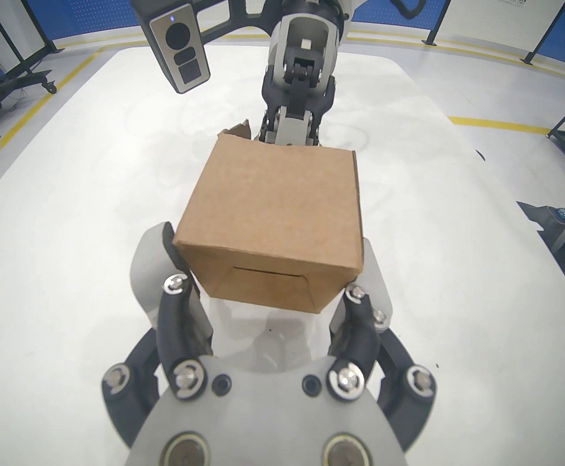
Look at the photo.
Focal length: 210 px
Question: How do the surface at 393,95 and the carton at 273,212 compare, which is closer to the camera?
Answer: The carton at 273,212

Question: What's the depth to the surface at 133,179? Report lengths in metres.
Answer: Approx. 0.214 metres

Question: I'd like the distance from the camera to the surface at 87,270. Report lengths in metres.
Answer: Approx. 0.160 metres

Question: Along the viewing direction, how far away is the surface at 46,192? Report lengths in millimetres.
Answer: Approx. 202 millimetres

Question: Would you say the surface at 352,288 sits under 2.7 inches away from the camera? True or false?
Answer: False

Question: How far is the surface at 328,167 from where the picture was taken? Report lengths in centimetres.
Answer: Approx. 11.6 centimetres

